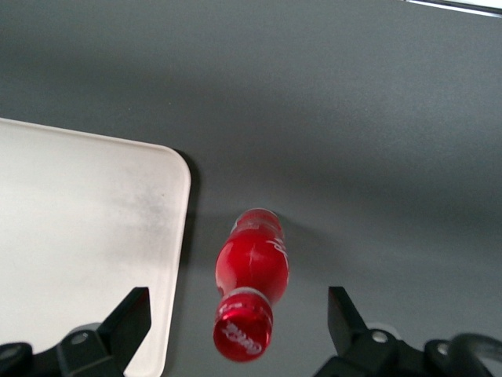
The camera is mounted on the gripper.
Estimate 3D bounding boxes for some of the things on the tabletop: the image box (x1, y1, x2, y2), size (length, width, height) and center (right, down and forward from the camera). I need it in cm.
- red plastic bottle: [213, 209, 289, 362]; [4.5, 4.0, 18.4]; [0.2, 4.7, 22.4] cm

